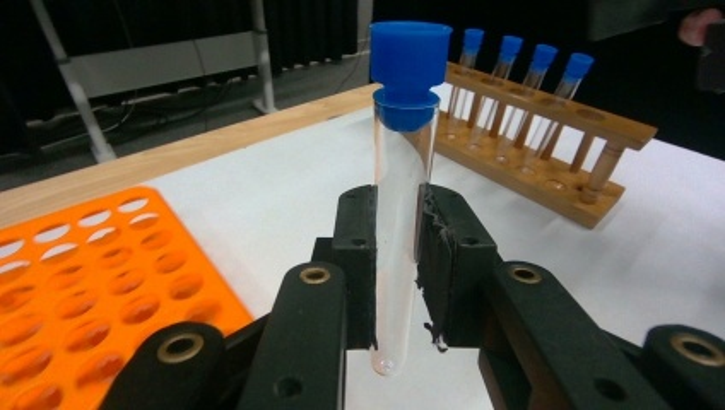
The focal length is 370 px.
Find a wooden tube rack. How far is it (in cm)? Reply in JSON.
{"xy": [577, 192], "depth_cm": 33.5}
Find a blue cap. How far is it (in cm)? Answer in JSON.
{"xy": [474, 35], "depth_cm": 33.2}
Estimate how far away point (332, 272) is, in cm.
7.1
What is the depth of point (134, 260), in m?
0.20
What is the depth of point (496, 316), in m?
0.07
